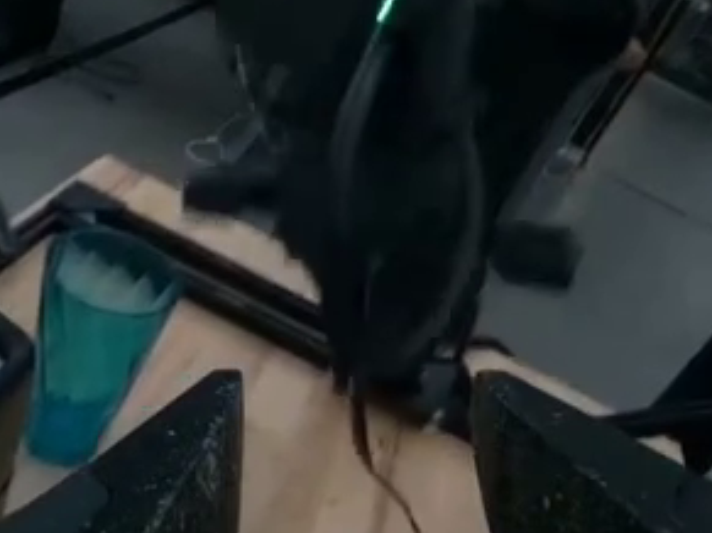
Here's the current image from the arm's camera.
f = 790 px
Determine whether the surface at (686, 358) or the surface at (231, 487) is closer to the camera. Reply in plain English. In the depth comparison of the surface at (686, 358) and the surface at (231, 487), the closer one is the surface at (231, 487).
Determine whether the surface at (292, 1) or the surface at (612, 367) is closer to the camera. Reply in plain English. In the depth comparison of the surface at (292, 1) and the surface at (612, 367), the closer one is the surface at (292, 1).
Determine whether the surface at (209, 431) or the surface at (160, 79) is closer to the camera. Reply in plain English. In the depth comparison of the surface at (209, 431) and the surface at (160, 79), the closer one is the surface at (209, 431).
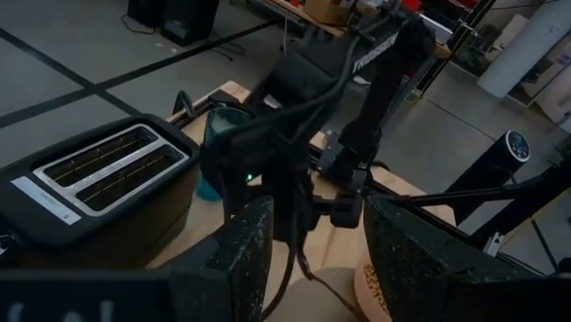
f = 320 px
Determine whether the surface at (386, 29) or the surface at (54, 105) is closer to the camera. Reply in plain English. In the depth comparison of the surface at (386, 29) and the surface at (54, 105), the closer one is the surface at (386, 29).
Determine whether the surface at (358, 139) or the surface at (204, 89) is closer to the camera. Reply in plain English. In the depth comparison of the surface at (358, 139) and the surface at (204, 89), the closer one is the surface at (358, 139).
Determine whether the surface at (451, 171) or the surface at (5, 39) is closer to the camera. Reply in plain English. In the depth comparison of the surface at (451, 171) and the surface at (5, 39), the closer one is the surface at (5, 39).
